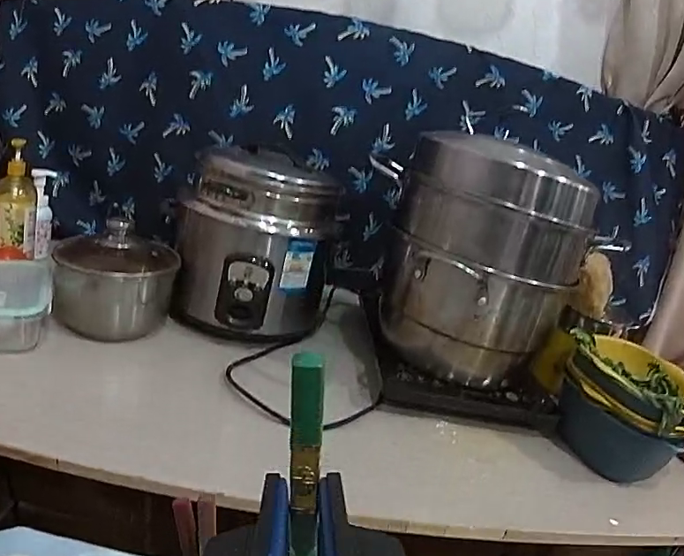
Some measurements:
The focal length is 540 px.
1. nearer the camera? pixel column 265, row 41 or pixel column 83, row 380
pixel column 83, row 380
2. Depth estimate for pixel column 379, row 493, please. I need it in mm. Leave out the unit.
540
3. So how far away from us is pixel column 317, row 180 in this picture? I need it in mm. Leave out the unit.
761
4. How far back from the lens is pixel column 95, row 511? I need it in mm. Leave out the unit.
566
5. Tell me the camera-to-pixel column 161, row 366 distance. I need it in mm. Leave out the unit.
672
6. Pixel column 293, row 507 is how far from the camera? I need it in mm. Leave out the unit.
111
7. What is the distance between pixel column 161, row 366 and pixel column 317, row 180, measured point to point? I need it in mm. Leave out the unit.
332
